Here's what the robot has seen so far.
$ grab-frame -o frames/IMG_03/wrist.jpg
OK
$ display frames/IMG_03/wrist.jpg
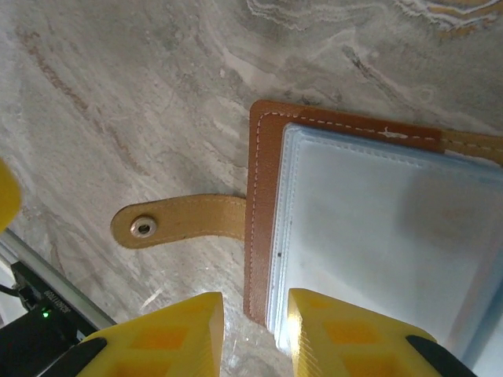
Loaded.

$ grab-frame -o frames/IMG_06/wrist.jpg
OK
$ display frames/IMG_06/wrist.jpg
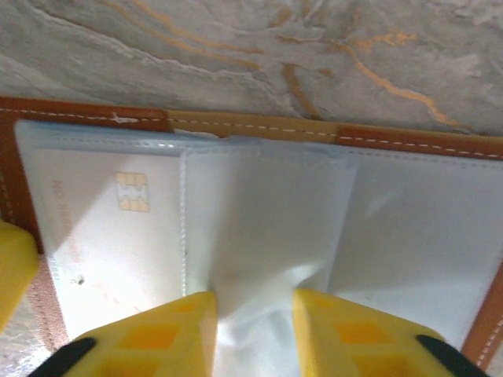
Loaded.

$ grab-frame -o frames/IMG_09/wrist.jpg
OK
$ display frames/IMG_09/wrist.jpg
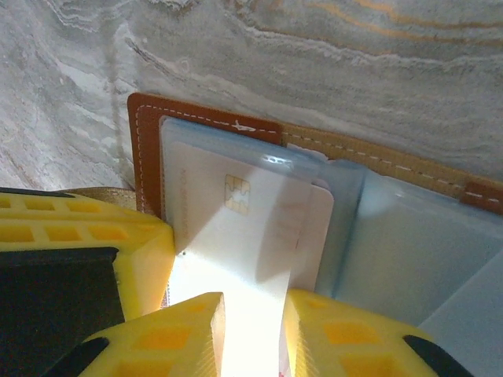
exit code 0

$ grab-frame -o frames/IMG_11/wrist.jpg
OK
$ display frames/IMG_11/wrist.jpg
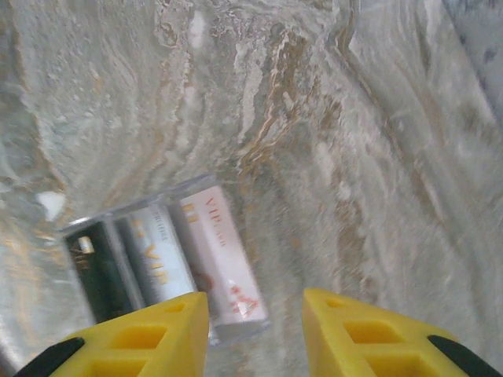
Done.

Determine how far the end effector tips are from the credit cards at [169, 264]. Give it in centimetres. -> 11.0 cm.
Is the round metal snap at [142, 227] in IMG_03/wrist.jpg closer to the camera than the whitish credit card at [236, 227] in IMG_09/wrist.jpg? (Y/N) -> N.
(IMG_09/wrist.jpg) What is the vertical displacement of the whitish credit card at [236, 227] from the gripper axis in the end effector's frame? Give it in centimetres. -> Up 2.1 cm.
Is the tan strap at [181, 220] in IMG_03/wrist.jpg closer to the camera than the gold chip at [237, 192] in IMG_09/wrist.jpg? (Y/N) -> N.
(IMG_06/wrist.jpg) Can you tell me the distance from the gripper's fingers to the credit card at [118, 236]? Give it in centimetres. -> 4.8 cm.
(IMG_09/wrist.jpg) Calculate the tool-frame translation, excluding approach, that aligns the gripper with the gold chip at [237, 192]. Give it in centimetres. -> Left 0.5 cm, then up 3.3 cm.
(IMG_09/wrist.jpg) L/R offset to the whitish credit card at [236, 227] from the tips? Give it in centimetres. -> Left 0.6 cm.
